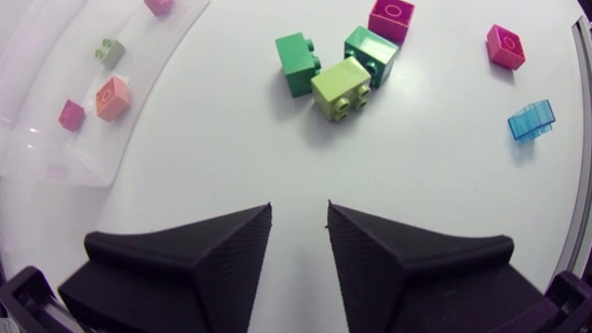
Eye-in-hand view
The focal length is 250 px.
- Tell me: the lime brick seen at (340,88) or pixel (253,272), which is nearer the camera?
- Pixel (253,272).
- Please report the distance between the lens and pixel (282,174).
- 16.0 centimeters.
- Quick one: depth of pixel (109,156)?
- 18.7 centimeters.
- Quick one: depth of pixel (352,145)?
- 15.7 centimeters.
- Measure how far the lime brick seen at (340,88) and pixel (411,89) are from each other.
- 6.4 centimeters.
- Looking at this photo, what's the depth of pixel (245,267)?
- 7.6 centimeters.
